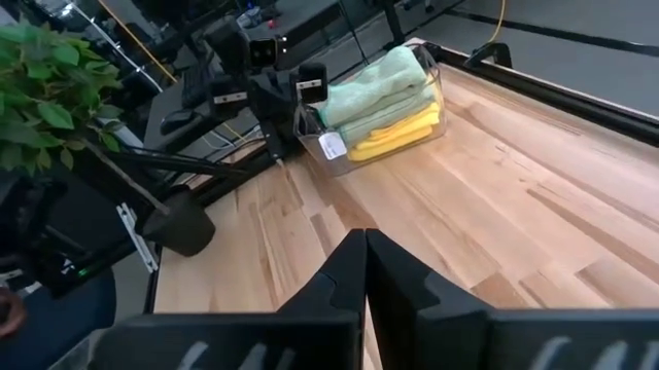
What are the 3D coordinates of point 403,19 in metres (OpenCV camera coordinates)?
(0.678, -1.703, 3.372)

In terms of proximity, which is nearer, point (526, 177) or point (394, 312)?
point (394, 312)

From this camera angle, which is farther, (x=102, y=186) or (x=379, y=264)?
(x=102, y=186)

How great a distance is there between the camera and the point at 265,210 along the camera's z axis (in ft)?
2.147

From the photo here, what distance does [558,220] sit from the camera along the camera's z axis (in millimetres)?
384

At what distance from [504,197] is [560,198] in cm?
6.3

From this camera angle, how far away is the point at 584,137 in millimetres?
448

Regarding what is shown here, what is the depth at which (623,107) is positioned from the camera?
17.26 inches

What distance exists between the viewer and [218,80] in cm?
51.6

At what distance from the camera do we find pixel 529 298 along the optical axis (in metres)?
0.340

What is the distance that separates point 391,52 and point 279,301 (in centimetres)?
44.6

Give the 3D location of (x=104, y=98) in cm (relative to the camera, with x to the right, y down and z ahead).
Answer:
(-37.9, -14.6, 54.5)

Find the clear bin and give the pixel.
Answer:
[440, 107]

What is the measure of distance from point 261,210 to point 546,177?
0.481 metres

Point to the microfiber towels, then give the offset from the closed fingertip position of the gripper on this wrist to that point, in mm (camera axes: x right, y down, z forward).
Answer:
(386,94), offset (72, -170, 437)

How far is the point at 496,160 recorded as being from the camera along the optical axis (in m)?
0.488

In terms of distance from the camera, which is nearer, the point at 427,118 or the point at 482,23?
the point at 427,118

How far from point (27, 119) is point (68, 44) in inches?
4.56

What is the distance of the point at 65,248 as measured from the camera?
75.4cm
